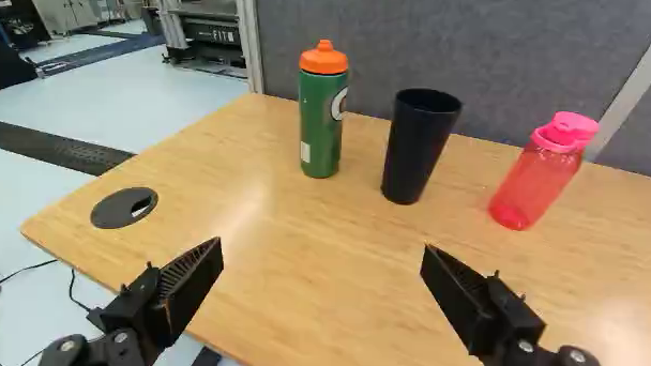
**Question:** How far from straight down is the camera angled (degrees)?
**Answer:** 50

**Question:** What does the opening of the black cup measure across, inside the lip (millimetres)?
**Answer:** 83

